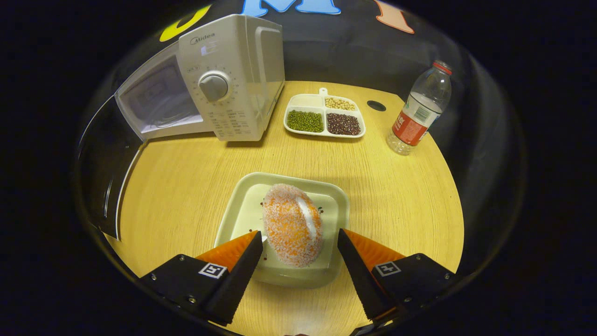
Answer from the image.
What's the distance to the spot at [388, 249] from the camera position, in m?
0.090
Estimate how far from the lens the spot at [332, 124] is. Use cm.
27.3
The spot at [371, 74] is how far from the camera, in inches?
13.7
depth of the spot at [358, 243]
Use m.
0.111
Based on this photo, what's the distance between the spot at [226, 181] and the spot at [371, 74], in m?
0.533
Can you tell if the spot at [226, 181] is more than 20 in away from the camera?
No.
